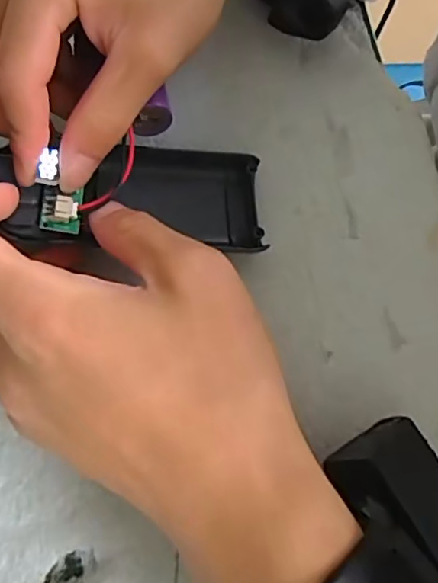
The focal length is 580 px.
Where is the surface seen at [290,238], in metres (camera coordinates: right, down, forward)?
(0.028, -0.025, 0.247)

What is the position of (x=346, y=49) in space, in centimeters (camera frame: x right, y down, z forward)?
(6.2, -12.0, 27.3)

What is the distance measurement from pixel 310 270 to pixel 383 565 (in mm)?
110

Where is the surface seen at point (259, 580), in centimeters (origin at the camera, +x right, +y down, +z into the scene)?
(0.8, 6.7, 16.5)

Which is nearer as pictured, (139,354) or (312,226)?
(139,354)

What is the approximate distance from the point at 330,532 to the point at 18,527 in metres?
0.105

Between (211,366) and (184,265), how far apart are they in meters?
0.030

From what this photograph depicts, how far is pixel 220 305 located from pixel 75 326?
0.041 meters

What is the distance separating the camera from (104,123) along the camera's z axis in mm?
192

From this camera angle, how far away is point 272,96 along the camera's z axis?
0.263m

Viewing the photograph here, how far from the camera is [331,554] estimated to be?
0.533ft

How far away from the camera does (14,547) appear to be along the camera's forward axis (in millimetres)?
208

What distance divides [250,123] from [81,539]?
17.4cm

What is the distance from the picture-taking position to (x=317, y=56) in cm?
27.1

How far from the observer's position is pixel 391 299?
9.71 inches

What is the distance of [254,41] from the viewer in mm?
267

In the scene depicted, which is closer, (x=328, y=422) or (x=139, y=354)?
(x=139, y=354)

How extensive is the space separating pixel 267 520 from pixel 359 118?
178mm

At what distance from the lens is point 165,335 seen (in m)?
0.166

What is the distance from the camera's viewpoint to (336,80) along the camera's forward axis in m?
0.268
